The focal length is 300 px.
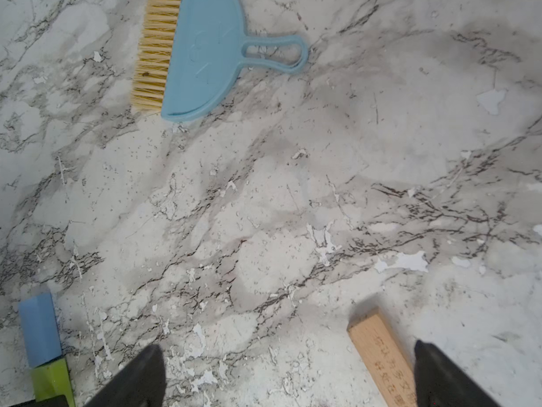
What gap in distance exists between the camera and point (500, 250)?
17.8 centimetres

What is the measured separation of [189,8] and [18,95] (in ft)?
0.778

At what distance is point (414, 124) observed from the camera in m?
0.196

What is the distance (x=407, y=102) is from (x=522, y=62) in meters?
0.067

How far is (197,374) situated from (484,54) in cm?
30.5

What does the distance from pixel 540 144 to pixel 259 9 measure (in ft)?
0.706

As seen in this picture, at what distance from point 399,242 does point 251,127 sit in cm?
13.7

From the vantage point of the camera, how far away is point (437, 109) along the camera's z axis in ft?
0.625

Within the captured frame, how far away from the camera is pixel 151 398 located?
9.3cm

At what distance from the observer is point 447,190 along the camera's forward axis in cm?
18.8

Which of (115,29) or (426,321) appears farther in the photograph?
(115,29)

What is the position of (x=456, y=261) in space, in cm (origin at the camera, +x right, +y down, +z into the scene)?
(11.9, 3.4, 18.7)

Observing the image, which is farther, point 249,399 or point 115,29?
point 115,29

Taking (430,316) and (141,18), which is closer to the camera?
(430,316)

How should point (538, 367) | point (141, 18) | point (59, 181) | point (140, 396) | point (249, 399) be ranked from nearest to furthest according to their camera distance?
point (140, 396) → point (538, 367) → point (249, 399) → point (141, 18) → point (59, 181)

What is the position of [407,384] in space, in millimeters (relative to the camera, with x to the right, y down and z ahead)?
(85, 105, 185)

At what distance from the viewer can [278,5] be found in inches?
9.09

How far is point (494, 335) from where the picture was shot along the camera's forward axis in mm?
179

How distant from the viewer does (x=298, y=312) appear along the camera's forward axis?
8.82 inches

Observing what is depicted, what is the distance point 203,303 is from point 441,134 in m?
0.216

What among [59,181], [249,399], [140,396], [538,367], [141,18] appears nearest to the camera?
[140,396]

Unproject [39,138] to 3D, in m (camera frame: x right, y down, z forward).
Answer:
(-0.250, -0.066, 0.328)

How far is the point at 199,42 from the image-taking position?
0.816 feet
